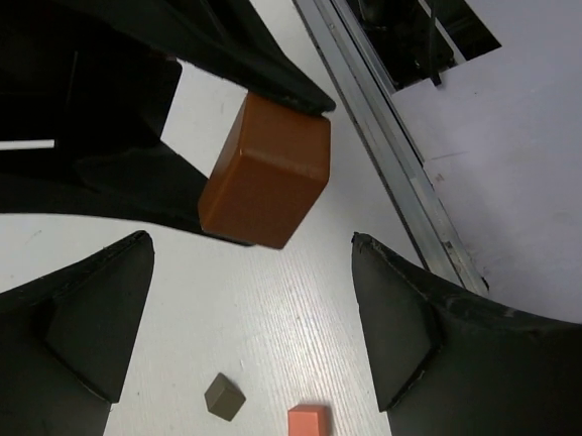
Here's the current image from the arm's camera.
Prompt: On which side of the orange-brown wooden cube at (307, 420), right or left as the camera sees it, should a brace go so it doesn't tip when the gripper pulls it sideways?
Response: Left.

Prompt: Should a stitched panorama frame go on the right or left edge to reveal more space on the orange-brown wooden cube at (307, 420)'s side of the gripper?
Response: Right.

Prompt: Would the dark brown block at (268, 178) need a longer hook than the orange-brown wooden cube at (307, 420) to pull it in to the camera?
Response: No.

